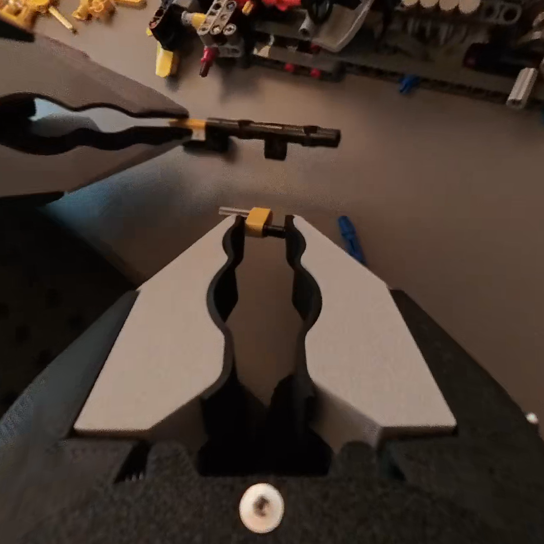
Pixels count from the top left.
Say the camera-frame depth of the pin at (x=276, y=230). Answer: 5.5in.
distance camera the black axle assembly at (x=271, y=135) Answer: 6.0in.
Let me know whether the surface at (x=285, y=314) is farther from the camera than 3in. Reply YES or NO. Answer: YES.
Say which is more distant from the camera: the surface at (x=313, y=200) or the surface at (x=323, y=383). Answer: The surface at (x=313, y=200).
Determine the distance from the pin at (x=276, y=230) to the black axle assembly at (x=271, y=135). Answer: 1.7in.
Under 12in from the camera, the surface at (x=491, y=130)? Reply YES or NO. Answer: YES.
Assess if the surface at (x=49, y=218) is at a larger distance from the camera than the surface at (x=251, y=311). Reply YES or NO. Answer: YES.
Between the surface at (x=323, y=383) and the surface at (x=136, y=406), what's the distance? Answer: 1.4in.
